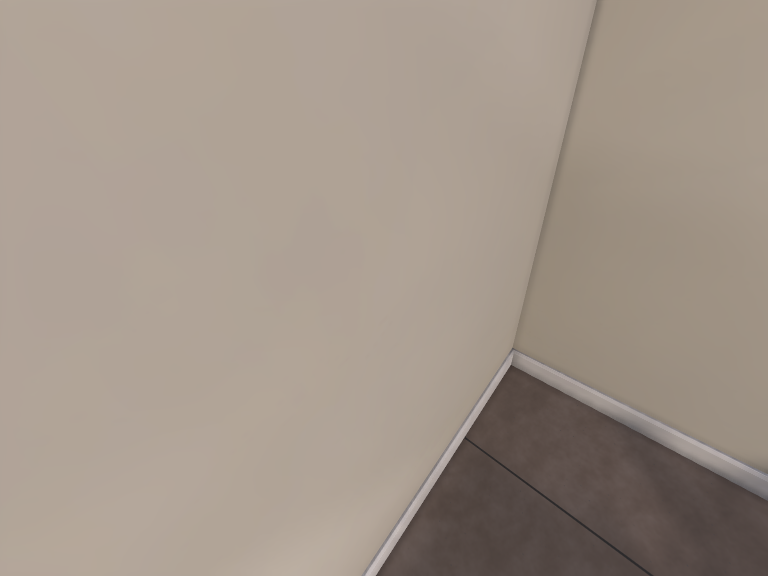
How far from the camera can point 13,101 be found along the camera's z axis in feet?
0.392

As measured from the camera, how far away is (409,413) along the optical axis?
0.606 metres

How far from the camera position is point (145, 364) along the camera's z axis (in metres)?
0.194

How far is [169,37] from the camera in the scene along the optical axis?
0.146 metres

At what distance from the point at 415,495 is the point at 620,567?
577 millimetres

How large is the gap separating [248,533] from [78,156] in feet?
1.349

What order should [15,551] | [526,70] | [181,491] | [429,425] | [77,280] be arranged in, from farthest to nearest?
[429,425] > [526,70] > [181,491] > [15,551] > [77,280]

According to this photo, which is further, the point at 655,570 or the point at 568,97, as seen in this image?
the point at 655,570

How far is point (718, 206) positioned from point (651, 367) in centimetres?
51.3

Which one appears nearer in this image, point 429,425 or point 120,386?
point 120,386

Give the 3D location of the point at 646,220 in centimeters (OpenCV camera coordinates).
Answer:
(59.4, -15.3, 66.7)

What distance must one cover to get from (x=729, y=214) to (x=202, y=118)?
2.871 ft

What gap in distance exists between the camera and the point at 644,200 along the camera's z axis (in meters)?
0.647

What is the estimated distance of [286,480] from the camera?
36.6 cm

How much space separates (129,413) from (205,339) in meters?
0.064

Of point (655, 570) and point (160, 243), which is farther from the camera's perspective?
point (655, 570)

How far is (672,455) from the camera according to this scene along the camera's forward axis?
974mm

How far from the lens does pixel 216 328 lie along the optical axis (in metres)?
0.222

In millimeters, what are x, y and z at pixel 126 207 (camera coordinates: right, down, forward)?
(-138, -43, 158)

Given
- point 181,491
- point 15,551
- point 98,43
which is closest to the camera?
point 98,43

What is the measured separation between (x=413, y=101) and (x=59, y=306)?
0.996 feet

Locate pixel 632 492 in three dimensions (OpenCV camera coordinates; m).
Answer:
(0.778, 0.640, 0.922)

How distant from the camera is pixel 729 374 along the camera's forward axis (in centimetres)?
74.2
